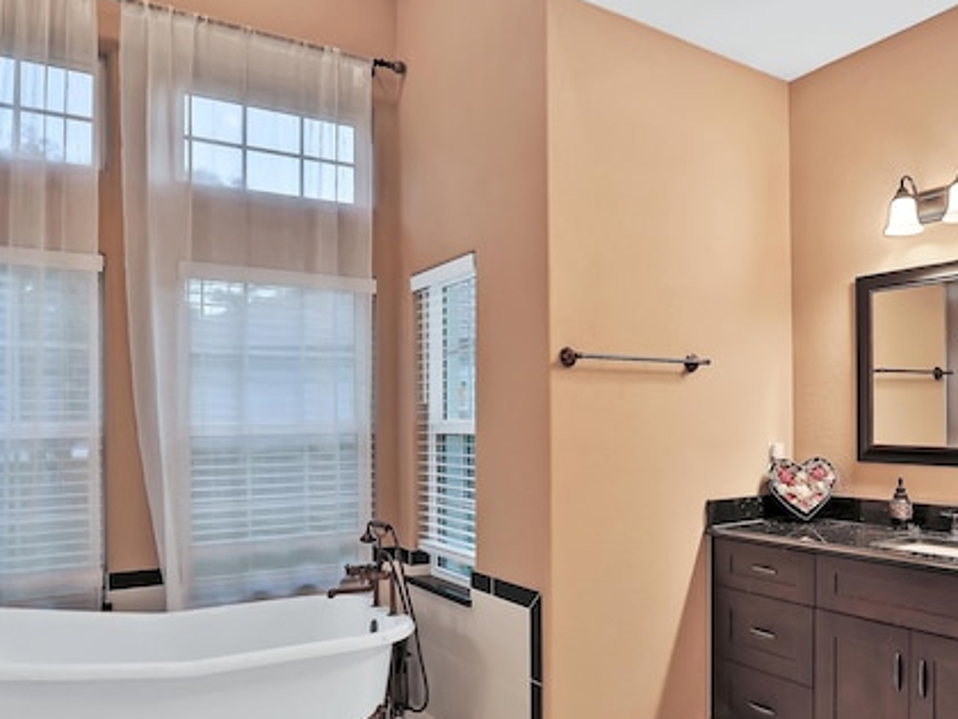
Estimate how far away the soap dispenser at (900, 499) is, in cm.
289.1
